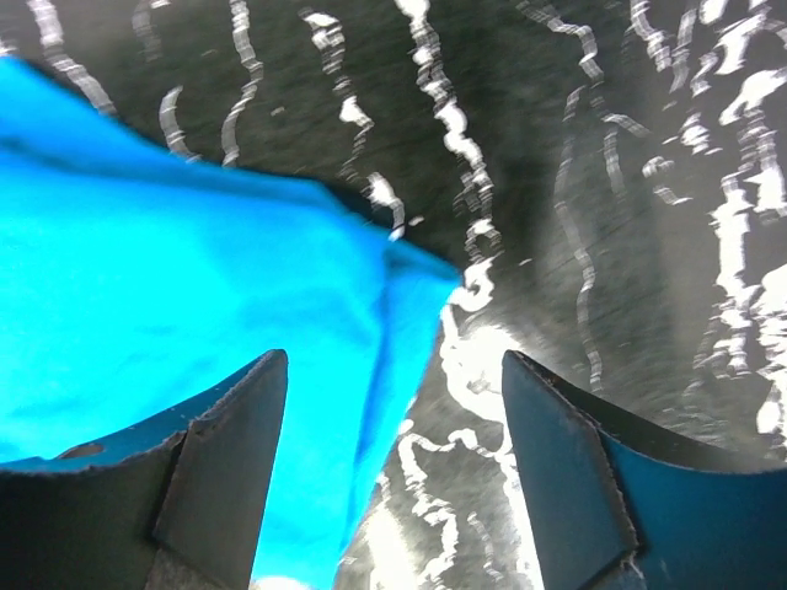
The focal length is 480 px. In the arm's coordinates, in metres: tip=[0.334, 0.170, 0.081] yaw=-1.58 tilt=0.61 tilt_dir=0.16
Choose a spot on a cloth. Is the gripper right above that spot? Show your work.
Cloth: at (156, 269)
Spot straight below the gripper: (411, 305)
Error right in the image: about -0.108 m
Error up in the image: about 0.017 m
Image right, in the arm's axes = (cos(yaw), sin(yaw)) = (cos(-1.58), sin(-1.58)) = (-0.009, -1.000)
Image up, in the arm's axes = (-sin(yaw), cos(yaw)) = (1.000, -0.009)
Move = error right * image right + error up * image up = -0.108 * (-0.009, -1.000) + 0.017 * (1.000, -0.009) = (0.018, 0.108) m
Target = tip + move = (0.334, 0.170) + (0.018, 0.108) = (0.352, 0.278) m
Distance to move = sqrt(0.018^2 + 0.108^2) = 0.109 m
Lined up (within 0.02 m)? 0.109 >= 0.02, so no
